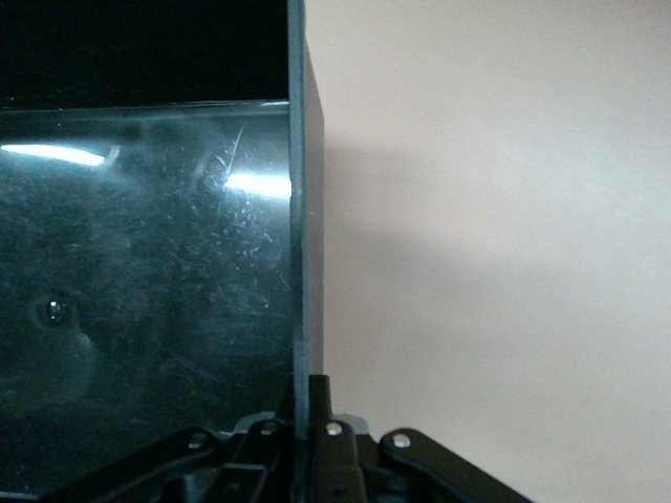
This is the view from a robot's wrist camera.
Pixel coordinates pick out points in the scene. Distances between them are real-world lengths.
- line length the spot at (412,53) to the spot at (633,351): 12.3 inches.
- the spot at (208,402) depth estimate: 8.8 inches.
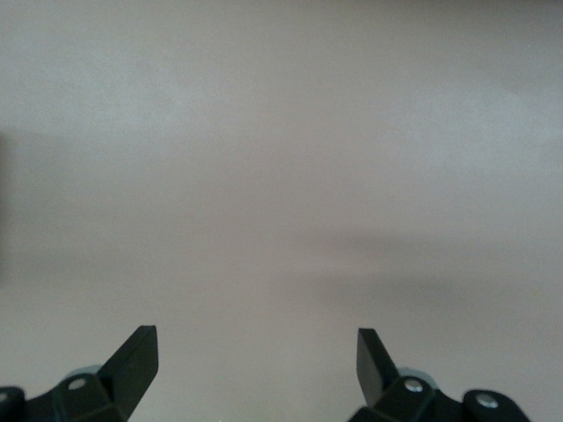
- line length the spot at (320,97) to the spot at (511,300): 18.7 inches.
- the spot at (458,165) depth estimate: 21.5 inches.
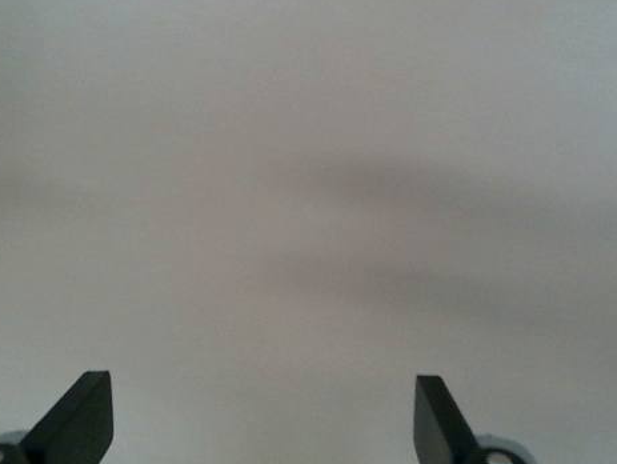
- line length the spot at (115,327) to the spot at (313,150): 10.0 inches.
- the spot at (156,306) depth estimate: 19.2 inches.
